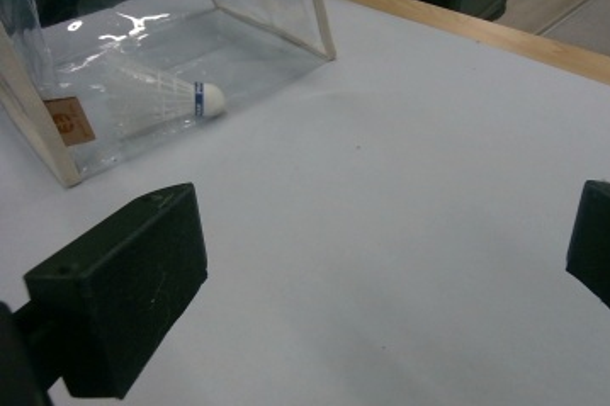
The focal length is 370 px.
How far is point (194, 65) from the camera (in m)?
0.36
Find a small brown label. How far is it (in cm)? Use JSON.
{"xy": [72, 121], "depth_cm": 23.6}
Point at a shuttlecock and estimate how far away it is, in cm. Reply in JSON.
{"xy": [160, 101], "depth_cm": 27.8}
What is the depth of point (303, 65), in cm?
35.5
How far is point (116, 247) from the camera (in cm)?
6.0
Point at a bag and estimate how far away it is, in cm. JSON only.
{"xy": [46, 143], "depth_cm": 23.2}
